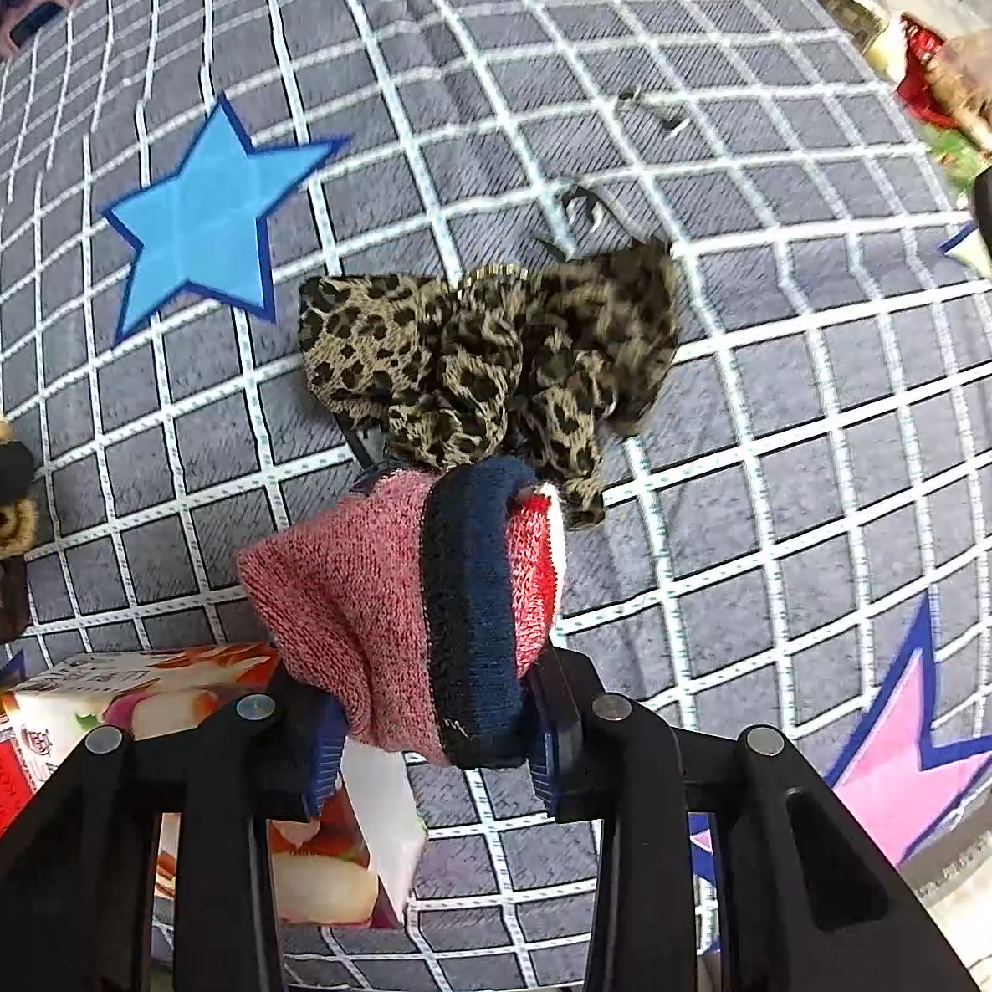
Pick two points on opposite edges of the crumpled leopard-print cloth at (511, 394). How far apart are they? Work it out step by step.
Real span: about 13.1 cm
Edges: (342, 415), (667, 375)
Apparent span = sqrt((667 - 342)^2 + (415 - 375)^2) = 327 px
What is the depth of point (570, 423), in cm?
18.1
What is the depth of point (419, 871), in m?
0.195
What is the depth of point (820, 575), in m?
0.178
